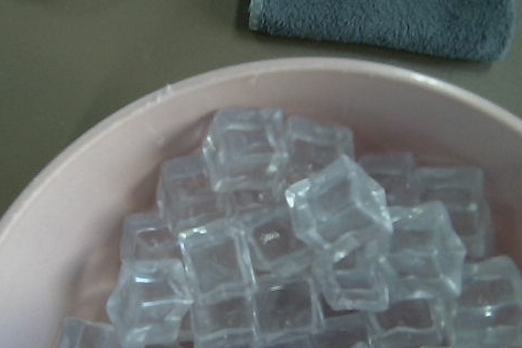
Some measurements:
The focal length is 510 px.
### What width must the gripper clear to close on the ice at <337, 204>, in m? Leave out the unit.
0.030

### Tell me the distance from the viewpoint to the ice at <337, 204>. I need it in m. Leave out the unit.
0.162

